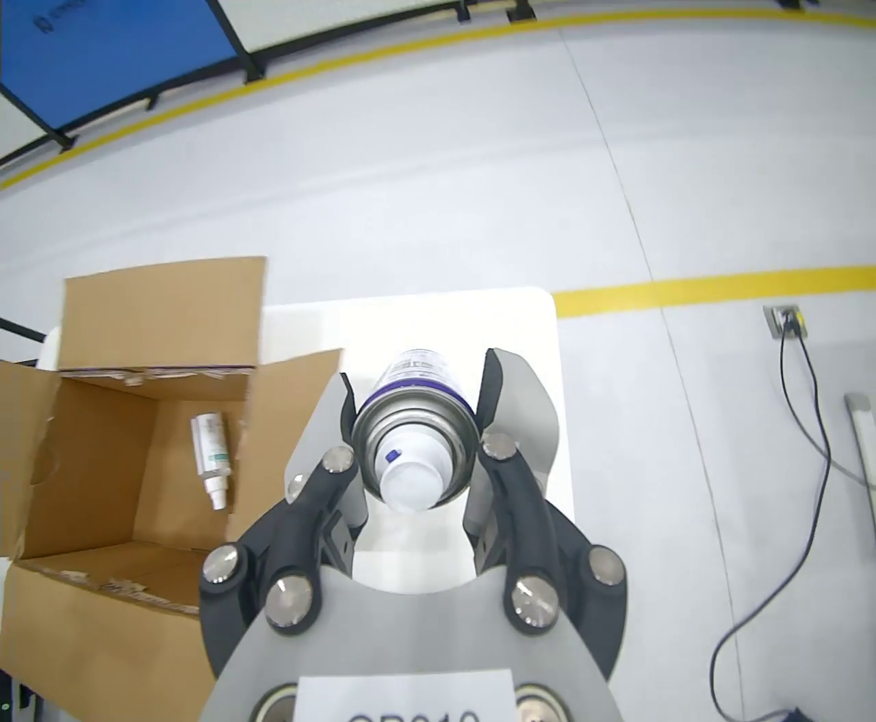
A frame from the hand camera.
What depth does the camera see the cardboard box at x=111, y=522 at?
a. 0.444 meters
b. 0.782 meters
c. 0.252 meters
a.
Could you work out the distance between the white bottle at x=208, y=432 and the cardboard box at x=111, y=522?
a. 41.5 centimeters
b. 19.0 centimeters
b.
